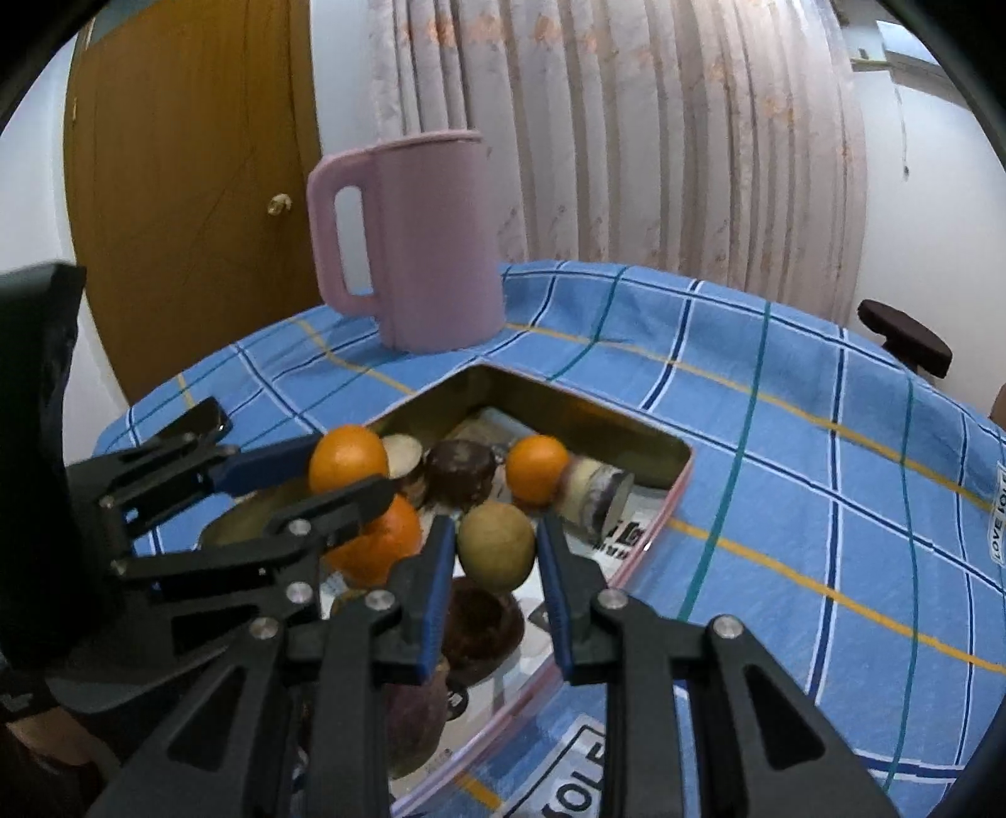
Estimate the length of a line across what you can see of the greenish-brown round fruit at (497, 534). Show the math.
Actual size ~ 2.9 cm
Opposite edges: (489, 592), (502, 502)
Size in pixels = sqrt((502 - 489)**2 + (592 - 502)**2) = 91 px
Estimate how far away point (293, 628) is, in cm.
6.9
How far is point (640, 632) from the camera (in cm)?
6.5
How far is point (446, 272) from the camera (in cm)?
33.0
